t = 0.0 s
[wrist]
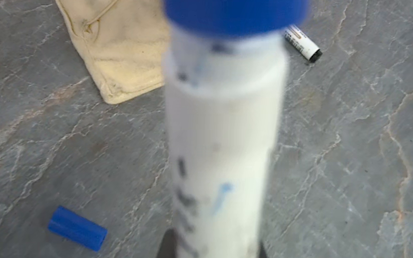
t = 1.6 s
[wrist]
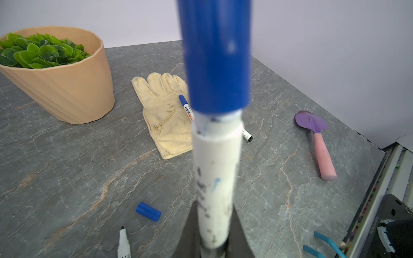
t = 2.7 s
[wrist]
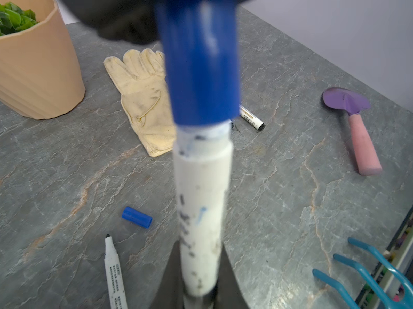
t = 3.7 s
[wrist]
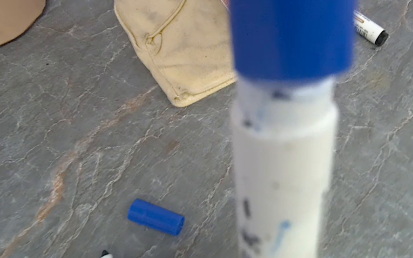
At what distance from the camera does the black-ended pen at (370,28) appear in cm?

25.7 centimeters

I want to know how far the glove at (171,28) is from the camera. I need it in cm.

29.4 centimeters

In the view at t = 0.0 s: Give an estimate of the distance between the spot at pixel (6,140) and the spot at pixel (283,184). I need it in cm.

20.1 centimeters

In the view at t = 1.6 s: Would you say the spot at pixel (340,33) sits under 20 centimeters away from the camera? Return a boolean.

false

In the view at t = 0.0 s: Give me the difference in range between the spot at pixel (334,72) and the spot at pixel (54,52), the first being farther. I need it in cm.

4.7 centimeters

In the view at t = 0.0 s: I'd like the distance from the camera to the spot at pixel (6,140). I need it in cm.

23.9 centimeters

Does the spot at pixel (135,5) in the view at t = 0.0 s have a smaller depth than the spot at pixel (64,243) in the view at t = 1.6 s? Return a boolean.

false

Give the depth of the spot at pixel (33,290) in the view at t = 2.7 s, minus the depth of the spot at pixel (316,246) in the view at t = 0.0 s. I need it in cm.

-9.3 centimeters

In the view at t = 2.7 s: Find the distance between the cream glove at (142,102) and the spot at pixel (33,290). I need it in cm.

25.5 centimeters

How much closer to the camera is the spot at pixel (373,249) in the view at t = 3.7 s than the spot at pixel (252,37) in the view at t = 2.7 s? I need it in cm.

28.7 centimeters

